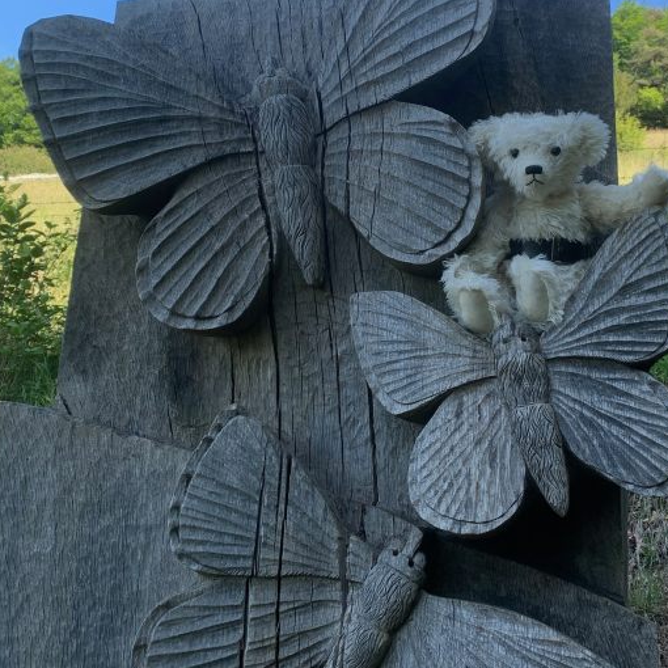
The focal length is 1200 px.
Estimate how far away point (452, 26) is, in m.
1.124
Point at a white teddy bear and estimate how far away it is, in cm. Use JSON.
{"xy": [541, 215], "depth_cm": 107.4}
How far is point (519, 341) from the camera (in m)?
1.001
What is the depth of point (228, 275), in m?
1.132
